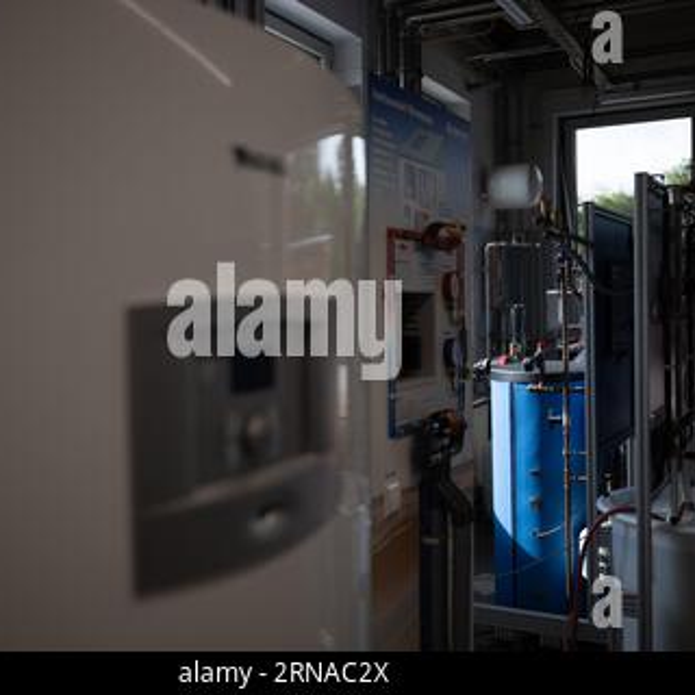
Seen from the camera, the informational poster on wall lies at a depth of 4.71m.
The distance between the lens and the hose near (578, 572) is 4.67m.
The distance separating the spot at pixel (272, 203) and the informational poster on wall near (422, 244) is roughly 2.01m.
